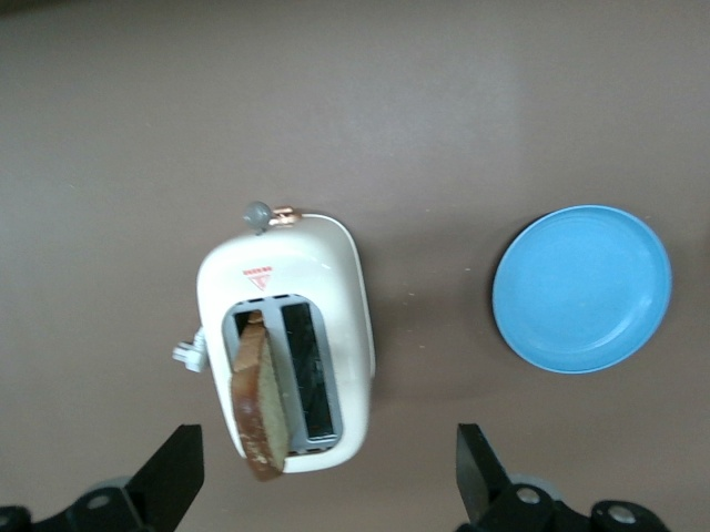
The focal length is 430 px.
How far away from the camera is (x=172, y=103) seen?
488mm

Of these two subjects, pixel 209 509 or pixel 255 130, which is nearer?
pixel 255 130

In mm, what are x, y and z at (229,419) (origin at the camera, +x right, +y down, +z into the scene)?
(-119, 137, 393)

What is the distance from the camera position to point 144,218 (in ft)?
1.70

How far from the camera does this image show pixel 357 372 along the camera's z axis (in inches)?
14.94

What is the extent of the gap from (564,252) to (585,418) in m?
0.22

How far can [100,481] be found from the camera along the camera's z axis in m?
0.60

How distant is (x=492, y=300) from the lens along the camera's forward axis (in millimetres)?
518

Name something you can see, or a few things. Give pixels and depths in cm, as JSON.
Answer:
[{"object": "toaster", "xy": [338, 278], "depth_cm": 36.3}]

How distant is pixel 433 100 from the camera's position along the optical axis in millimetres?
475

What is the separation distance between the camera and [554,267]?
1.645ft

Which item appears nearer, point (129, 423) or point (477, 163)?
point (477, 163)

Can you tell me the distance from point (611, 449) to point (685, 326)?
181 millimetres

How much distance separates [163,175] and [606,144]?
20.04 inches

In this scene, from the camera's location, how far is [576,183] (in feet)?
1.59

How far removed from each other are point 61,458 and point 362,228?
52.8 cm

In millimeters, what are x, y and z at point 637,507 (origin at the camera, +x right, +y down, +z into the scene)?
(63, 53, 96)

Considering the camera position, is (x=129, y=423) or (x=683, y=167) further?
(x=129, y=423)
